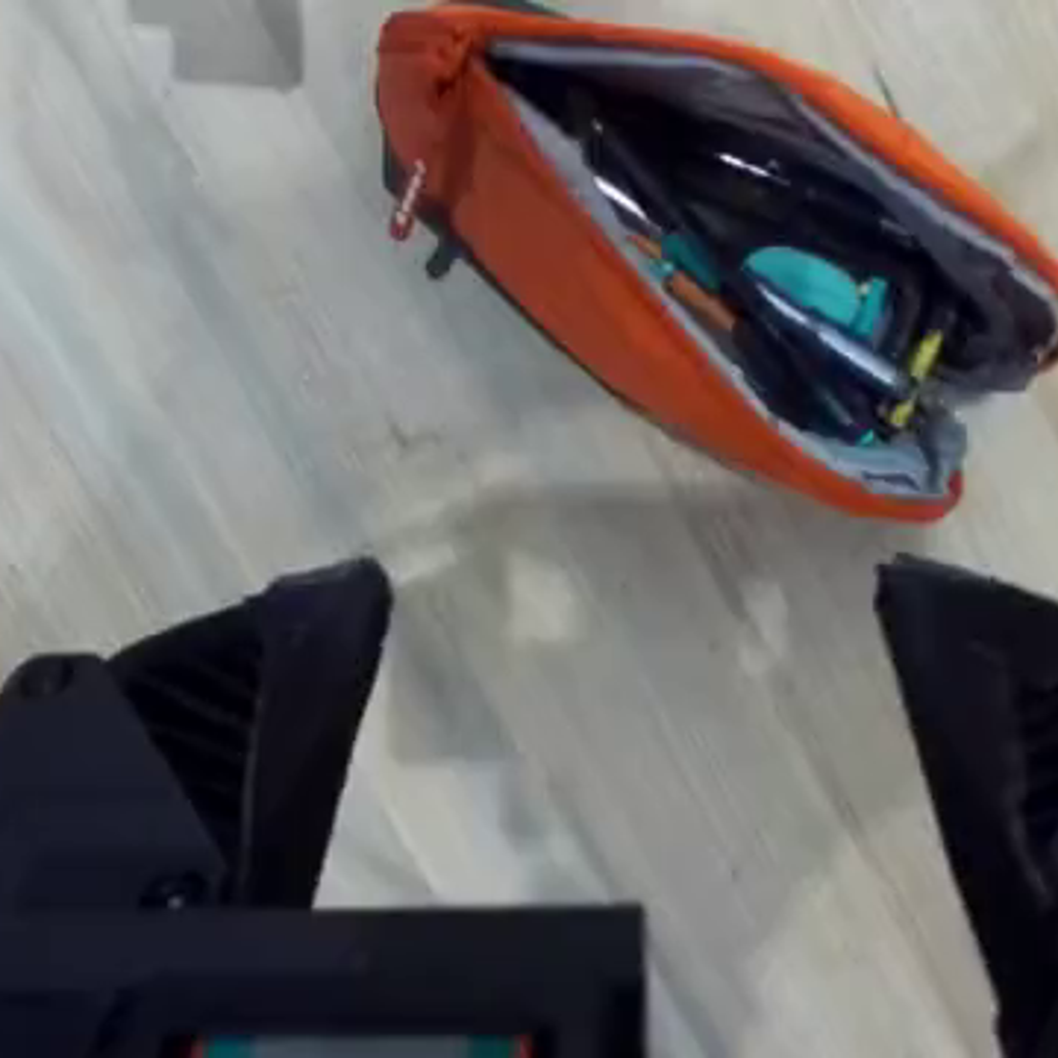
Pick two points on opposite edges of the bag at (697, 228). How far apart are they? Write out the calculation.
Real size ≈ 10.9 cm
Endpoints: (598, 376), (805, 69)
Size in pixels = √((805 − 598)² + (376 − 69)²) = 370 px
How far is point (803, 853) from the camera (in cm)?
40.5
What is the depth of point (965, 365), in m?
0.367
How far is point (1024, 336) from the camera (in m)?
0.338
